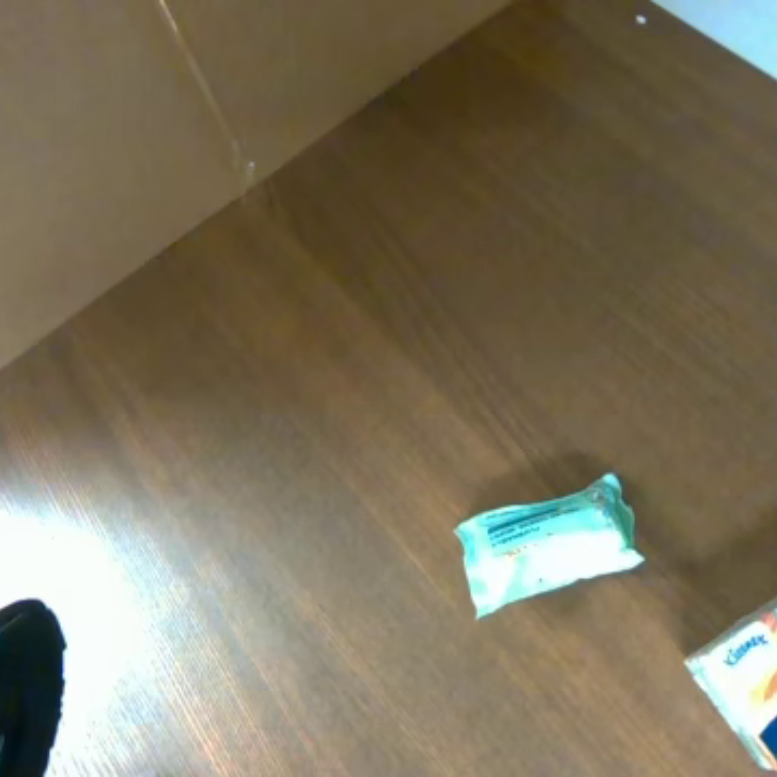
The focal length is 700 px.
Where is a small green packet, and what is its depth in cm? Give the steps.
Pixel: (542, 547)
Edge pixels: (467, 570), (633, 515)
Size in pixels = sqrt((633 - 467)**2 + (570 - 515)**2) = 175 px
Physical size ~ 11.6 cm
Depth = focal length * physical size / size in pixels = 700 * 11.6 / 175 = 46.4 cm
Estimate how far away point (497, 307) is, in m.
0.571
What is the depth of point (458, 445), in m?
0.528
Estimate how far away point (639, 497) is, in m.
0.498
